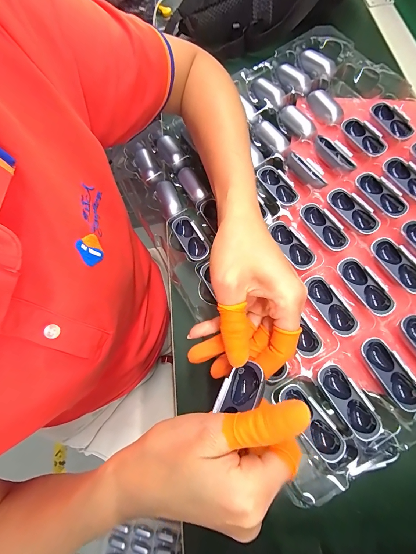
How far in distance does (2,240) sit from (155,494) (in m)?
0.169

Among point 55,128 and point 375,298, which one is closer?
point 55,128

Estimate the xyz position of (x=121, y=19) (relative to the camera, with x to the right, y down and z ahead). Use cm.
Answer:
(-6.9, -20.6, 21.7)

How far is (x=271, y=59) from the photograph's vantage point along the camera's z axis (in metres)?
0.366

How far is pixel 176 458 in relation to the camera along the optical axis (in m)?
0.149

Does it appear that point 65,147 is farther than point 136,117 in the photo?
No

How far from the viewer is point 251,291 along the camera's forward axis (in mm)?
185

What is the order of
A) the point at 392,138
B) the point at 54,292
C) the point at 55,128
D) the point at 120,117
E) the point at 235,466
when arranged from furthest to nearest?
the point at 392,138 → the point at 120,117 → the point at 54,292 → the point at 55,128 → the point at 235,466

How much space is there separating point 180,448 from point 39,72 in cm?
24.7

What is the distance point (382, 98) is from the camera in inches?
12.83

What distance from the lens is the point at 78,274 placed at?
21.8 centimetres

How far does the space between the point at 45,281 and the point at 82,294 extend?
29 mm

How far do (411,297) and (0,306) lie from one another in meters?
0.326

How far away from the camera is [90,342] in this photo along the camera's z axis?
0.241m

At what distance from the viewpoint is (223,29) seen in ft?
1.357

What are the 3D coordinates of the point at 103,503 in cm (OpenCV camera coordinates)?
(-6.5, 14.1, 16.8)

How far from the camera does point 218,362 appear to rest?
0.213m

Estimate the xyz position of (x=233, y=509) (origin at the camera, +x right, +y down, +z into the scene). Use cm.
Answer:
(1.3, 11.4, 13.4)

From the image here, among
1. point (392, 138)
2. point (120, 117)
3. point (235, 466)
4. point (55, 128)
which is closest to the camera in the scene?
point (235, 466)

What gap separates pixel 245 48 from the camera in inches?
16.48

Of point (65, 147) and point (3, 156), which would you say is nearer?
point (3, 156)

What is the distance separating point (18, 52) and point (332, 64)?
0.360 m

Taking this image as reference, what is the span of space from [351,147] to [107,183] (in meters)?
0.271
